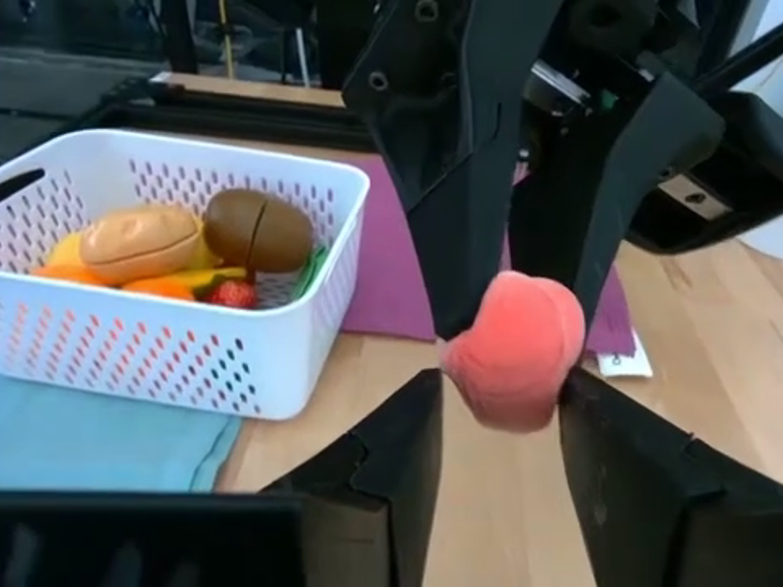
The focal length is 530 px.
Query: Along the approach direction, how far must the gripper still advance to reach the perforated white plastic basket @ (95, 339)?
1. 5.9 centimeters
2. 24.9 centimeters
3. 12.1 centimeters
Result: 3
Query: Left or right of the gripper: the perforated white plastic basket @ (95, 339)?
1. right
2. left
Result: 2
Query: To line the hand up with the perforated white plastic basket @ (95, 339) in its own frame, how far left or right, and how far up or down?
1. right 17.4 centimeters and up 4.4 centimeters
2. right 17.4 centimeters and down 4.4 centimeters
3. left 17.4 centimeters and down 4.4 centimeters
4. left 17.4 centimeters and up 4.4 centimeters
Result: 3
